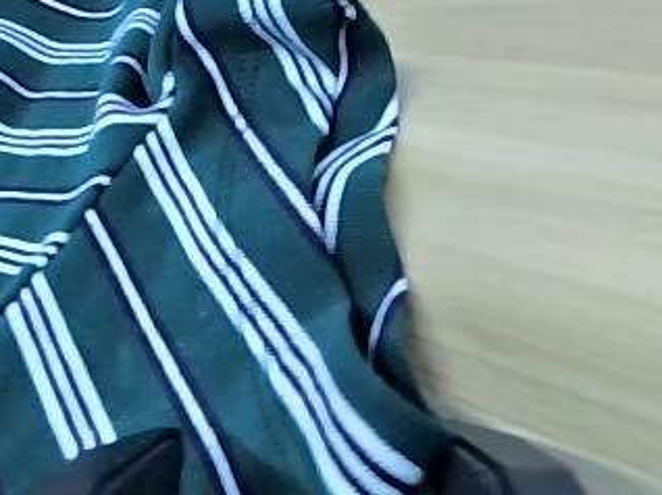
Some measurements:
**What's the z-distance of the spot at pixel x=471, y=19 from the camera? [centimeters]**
about 16.3 centimeters

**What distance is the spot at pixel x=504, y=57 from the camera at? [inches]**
about 6.0 inches

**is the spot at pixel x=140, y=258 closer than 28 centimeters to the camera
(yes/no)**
yes

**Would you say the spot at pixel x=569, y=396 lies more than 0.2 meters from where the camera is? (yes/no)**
no

